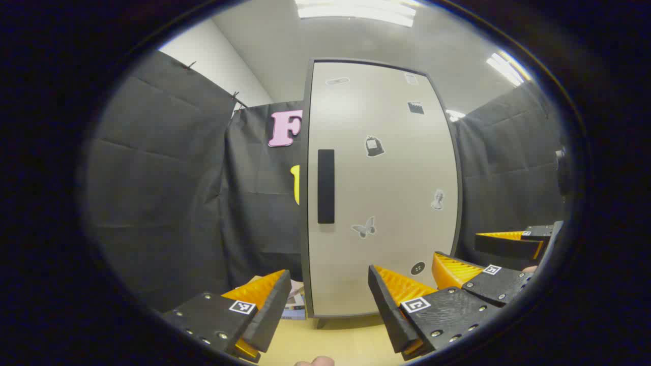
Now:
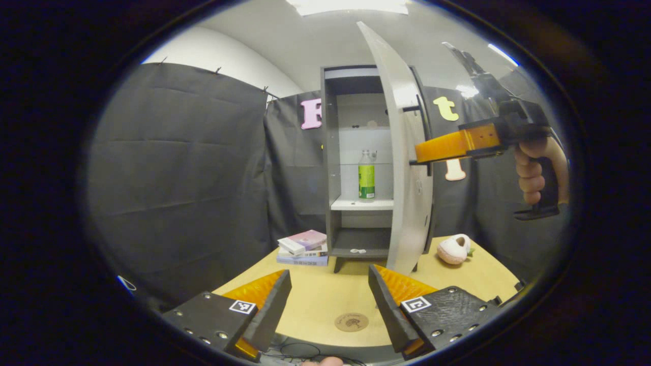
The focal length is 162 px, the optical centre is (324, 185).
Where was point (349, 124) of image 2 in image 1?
hidden
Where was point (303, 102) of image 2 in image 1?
[274, 114]
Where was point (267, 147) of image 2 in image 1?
[225, 165]
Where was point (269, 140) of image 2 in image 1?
[229, 157]
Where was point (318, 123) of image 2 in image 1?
[289, 140]
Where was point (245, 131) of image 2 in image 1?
[202, 143]
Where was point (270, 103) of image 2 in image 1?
[237, 113]
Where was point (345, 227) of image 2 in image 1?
hidden
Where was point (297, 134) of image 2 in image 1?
[262, 152]
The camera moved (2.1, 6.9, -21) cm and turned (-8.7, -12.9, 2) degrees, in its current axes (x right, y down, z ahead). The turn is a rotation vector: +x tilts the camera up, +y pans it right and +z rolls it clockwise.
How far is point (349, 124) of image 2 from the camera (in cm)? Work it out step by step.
In image 1: hidden, so can't triangulate
Estimated depth: about 73.8 cm
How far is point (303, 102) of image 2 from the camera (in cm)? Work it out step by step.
In image 1: (274, 114)
Lens distortion: too large to triangulate
Estimated depth: about 116.7 cm
